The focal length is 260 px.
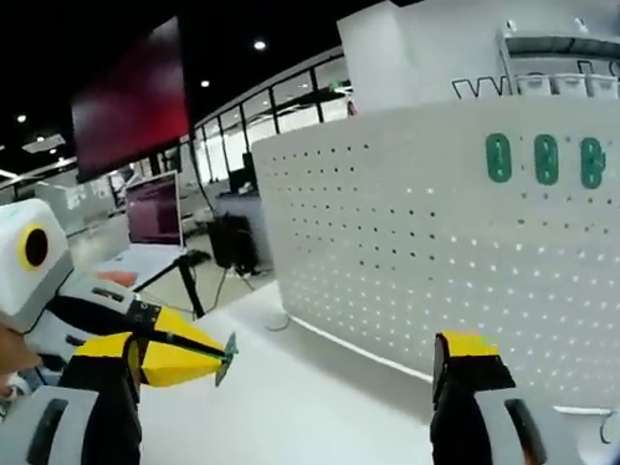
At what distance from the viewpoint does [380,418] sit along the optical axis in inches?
11.17

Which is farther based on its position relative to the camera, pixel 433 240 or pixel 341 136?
pixel 341 136

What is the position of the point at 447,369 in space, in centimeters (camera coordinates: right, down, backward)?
(4.9, 4.9, -7.4)

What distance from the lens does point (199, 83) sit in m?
4.016

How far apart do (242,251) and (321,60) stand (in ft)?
9.856

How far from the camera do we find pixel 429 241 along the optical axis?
277 millimetres

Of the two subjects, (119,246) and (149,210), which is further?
(119,246)

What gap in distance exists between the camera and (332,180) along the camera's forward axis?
35.1 cm

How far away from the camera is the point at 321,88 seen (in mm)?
3563

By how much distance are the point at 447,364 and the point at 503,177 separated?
0.202 m

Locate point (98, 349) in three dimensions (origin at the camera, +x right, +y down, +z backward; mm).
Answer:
(-77, 47, -68)

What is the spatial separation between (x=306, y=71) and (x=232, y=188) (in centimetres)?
230.9

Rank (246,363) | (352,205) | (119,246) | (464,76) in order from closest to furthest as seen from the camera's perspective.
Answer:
(352,205)
(246,363)
(464,76)
(119,246)

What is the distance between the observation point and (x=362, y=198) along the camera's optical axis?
32.4 centimetres

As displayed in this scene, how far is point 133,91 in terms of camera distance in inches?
20.61

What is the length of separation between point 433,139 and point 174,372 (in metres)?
0.289

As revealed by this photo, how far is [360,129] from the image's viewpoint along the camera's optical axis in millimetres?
290

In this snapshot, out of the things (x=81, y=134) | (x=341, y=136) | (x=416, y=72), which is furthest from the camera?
(x=416, y=72)

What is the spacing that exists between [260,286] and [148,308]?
2238mm

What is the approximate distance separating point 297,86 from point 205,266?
3.132 meters

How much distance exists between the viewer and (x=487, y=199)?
214 mm

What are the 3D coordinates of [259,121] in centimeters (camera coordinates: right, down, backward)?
(-97.0, -216.8, -473.3)
